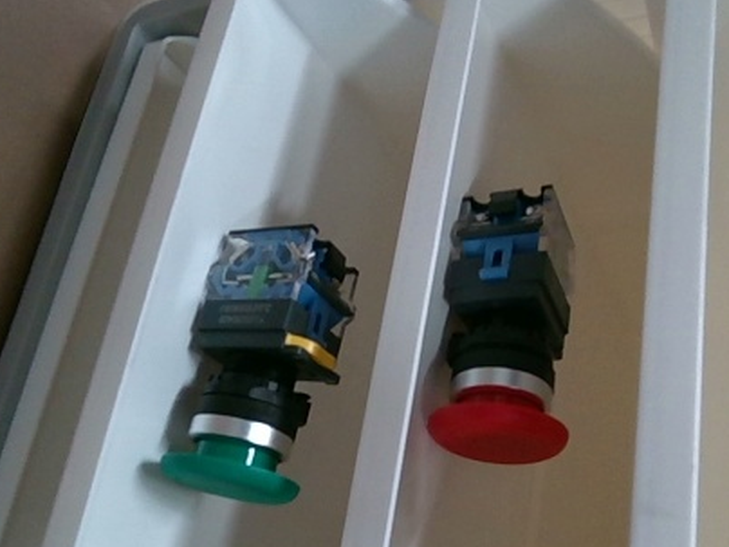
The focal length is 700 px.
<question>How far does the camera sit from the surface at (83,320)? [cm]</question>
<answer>24.3</answer>
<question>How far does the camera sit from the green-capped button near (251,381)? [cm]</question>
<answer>19.4</answer>
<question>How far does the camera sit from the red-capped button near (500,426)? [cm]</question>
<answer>18.0</answer>
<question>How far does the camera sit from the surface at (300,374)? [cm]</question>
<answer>20.5</answer>
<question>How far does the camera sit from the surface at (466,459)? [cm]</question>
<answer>21.2</answer>
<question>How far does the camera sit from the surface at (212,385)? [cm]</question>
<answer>19.5</answer>
